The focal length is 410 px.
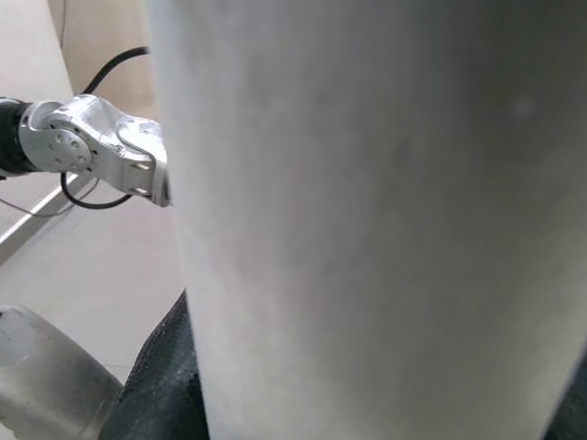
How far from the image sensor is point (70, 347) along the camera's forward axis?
1.334 feet

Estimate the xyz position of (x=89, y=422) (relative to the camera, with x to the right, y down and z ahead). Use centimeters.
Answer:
(-19.0, 18.8, 37.9)

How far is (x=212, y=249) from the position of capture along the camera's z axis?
0.053m

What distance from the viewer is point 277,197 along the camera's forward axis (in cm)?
4.6

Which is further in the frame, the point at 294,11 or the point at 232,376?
the point at 232,376

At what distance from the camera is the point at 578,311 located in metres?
0.053

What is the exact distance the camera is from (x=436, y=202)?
0.043 metres

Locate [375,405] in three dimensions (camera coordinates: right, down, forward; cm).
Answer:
(1.1, 2.5, 5.7)

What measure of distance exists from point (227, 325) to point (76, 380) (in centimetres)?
40.8

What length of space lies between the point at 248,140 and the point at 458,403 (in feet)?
0.149

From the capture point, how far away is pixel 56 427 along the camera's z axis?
0.371 m

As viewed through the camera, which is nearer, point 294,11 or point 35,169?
point 294,11

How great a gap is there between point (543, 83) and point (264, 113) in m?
0.027

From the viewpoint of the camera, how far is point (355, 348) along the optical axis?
0.172 feet

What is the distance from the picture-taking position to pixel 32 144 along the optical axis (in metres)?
0.306

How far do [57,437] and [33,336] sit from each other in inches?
3.71

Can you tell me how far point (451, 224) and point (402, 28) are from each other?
0.067 feet

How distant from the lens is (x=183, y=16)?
0.041m

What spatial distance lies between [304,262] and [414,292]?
1.3 cm

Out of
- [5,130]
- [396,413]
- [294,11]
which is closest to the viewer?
[294,11]

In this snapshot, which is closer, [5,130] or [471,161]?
[471,161]

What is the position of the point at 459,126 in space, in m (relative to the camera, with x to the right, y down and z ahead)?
(0.016, -0.009, 0.039)

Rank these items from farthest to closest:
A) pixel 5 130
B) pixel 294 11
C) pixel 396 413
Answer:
pixel 5 130 → pixel 396 413 → pixel 294 11
